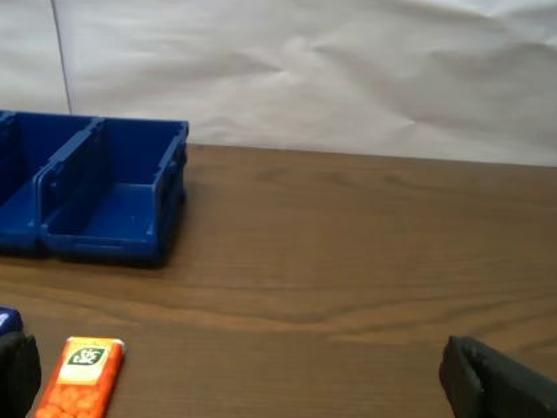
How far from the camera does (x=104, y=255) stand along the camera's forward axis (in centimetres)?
36.1

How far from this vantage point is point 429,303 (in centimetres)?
37.3

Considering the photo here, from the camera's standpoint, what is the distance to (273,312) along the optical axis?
34.5cm

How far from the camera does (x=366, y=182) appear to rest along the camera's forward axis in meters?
0.56

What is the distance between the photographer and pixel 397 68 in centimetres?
56.2

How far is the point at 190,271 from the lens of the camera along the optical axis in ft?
1.24

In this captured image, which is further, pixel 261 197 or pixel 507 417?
pixel 261 197

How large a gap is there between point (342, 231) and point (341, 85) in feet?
0.71

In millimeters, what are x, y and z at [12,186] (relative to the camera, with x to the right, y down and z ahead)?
(-288, -24, 446)

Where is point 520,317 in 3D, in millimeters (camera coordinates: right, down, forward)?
(195, 88, 367)

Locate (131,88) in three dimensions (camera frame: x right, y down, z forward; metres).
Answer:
(-0.196, -0.161, 0.562)

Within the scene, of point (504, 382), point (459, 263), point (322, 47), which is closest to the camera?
point (504, 382)

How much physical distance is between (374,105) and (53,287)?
0.44 metres

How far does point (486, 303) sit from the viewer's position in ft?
1.25

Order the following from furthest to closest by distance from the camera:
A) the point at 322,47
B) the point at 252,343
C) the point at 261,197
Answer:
the point at 322,47
the point at 261,197
the point at 252,343

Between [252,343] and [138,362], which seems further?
[252,343]

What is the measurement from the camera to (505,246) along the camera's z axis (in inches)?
18.03

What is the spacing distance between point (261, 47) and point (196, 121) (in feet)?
0.43

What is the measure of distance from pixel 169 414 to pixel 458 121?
1.717ft

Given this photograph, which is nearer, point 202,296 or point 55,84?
point 202,296

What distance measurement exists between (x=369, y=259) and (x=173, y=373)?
21.3 centimetres

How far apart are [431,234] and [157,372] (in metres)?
0.31

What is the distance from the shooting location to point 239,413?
0.877 feet
